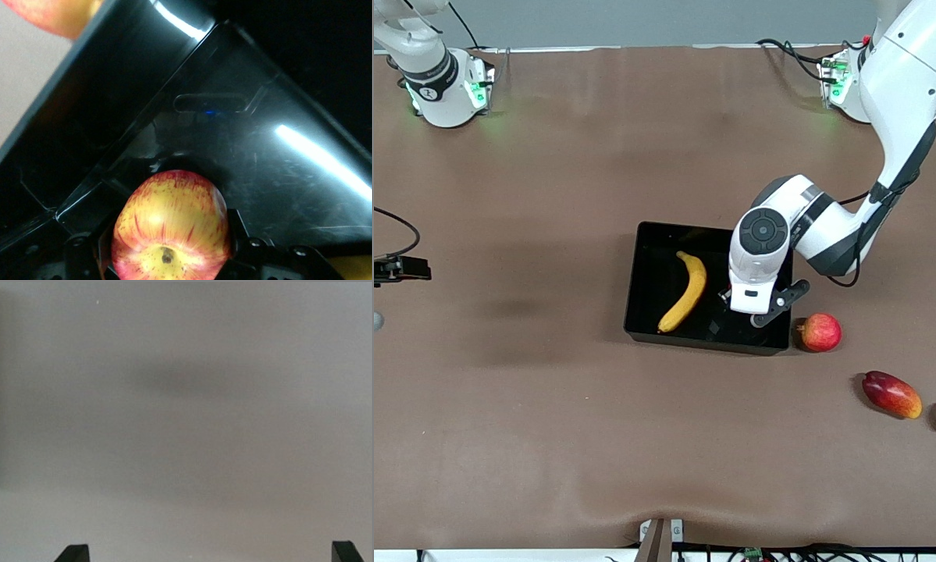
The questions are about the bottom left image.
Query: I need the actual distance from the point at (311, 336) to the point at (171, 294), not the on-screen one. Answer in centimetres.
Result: ~14.1 centimetres
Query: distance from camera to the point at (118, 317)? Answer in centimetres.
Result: 41.8 centimetres.
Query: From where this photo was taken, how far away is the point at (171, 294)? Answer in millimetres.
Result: Somewhere near 393 millimetres.
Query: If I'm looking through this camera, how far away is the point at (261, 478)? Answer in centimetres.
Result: Somewhere near 44.9 centimetres.
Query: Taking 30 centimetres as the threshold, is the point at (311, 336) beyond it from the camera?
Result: Yes.
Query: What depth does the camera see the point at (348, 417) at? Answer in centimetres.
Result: Roughly 39.4 centimetres.
